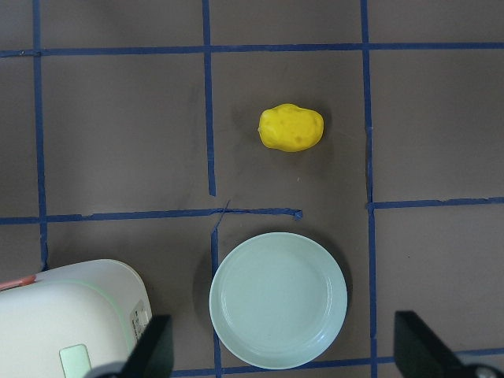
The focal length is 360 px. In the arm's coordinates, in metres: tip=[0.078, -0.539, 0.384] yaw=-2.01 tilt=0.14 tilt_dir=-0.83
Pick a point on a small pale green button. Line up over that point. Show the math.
Small pale green button: at (74, 356)
Spot straight below the gripper: (250, 239)
Gap right in the image ≈ -0.178 m
Gap up in the image ≈ -0.094 m
Image right, in the arm's axes = (cos(yaw), sin(yaw)) = (cos(-2.01), sin(-2.01)) = (-0.425, -0.905)
Image up, in the arm's axes = (-sin(yaw), cos(yaw)) = (0.905, -0.425)
Move = gap right * image right + gap up * image up = -0.178 * (-0.425, -0.905) + (-0.094) * (0.905, -0.425) = (-0.009, 0.201) m
Target = tip + move = (0.078, -0.539) + (-0.009, 0.201) = (0.069, -0.338) m
Length of the move = sqrt((-0.009)^2 + 0.201^2) = 0.201 m
Lined up to begin with (within 0.02 m)? 0.201 >= 0.02, so no
